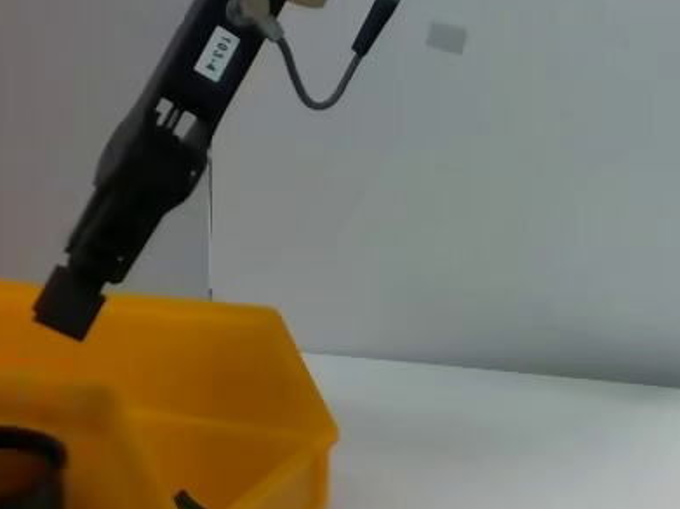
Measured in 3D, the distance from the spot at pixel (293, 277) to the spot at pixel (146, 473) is 0.491m.
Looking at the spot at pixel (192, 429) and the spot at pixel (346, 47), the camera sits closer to the spot at pixel (192, 429).
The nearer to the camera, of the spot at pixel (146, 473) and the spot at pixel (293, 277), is the spot at pixel (146, 473).
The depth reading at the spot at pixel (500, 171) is 0.831m.
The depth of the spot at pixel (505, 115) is 0.822m.
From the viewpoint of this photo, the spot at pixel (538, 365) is 0.850m away.
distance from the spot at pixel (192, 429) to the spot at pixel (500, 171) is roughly 0.379m
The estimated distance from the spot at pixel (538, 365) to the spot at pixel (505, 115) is 0.204m.
